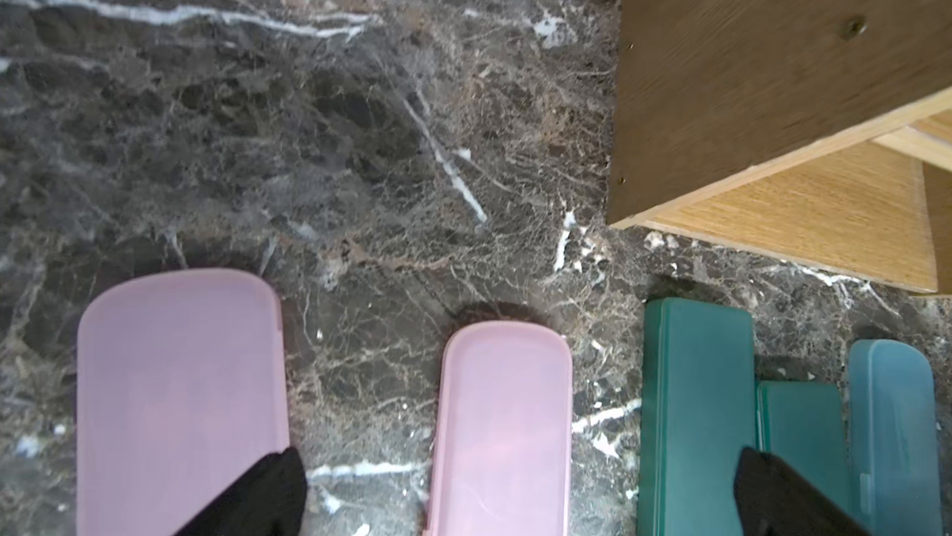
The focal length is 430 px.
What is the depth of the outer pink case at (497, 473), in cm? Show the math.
Physical span ≈ 7.3 cm
Endpoints: (433, 472), (569, 476)
Span in pixels = √((569 - 433)² + (476 - 472)²) = 136 px
Distance = focal length · physical span / span in pixels = 430 · 7.3 / 136 = 23.1 cm
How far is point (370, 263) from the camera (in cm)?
24.0
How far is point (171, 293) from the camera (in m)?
0.194
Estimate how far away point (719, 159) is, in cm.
20.3
